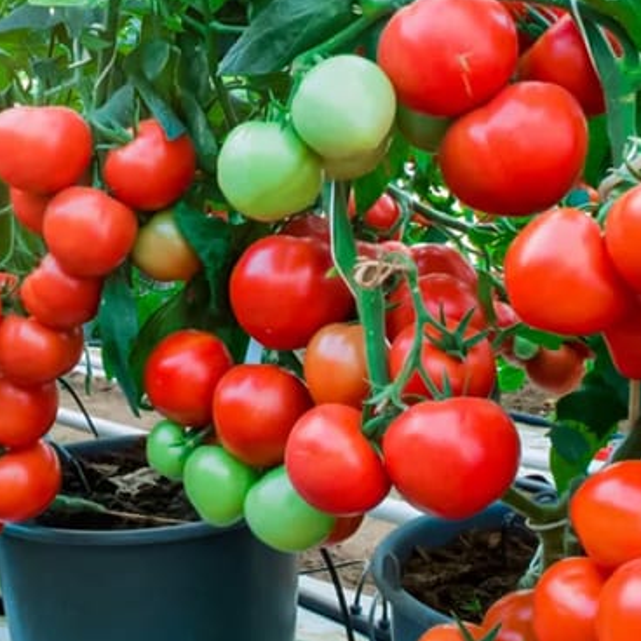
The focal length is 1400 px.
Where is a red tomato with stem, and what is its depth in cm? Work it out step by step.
Position in the image: (516, 150)
Edge pixels: (448, 187), (582, 114)
Size in the image = sqrt((582 - 448)^2 + (187 - 114)^2) = 153 px
Physical size: about 7.5 cm
Depth = focal length * physical size / size in the image = 1400 * 7.5 / 153 = 68.6 cm
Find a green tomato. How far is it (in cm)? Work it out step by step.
Position in the image: (269, 171)
Edge pixels: (225, 141), (312, 202)
Size in the image = sqrt((312 - 225)^2 + (202 - 141)^2) = 106 px
Physical size: about 5.6 cm
Depth = focal length * physical size / size in the image = 1400 * 5.6 / 106 = 74.0 cm
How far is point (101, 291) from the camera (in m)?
0.919
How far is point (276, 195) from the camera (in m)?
0.737
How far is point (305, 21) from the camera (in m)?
0.742
